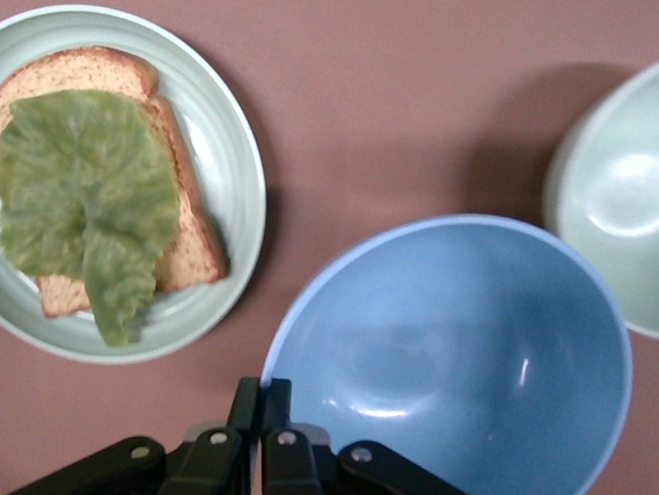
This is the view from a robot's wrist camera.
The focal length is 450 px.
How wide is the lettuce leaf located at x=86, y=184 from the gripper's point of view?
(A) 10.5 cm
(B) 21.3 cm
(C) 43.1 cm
A
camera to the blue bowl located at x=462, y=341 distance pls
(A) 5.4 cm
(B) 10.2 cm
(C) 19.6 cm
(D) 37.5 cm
C
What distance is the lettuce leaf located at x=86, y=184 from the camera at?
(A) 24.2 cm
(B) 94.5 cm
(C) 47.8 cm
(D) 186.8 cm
A
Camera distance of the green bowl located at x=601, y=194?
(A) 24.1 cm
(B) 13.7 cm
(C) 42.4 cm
A
